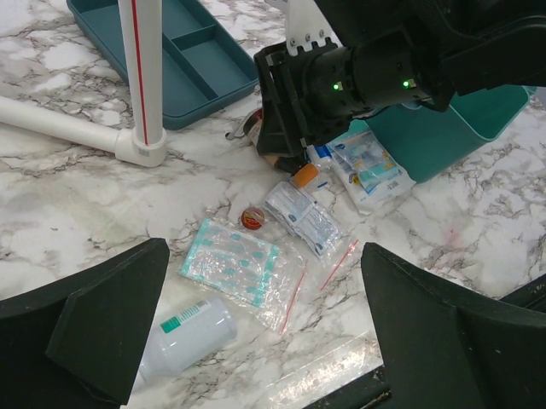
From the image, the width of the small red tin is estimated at 1.1 in.
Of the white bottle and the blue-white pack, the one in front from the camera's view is the white bottle.
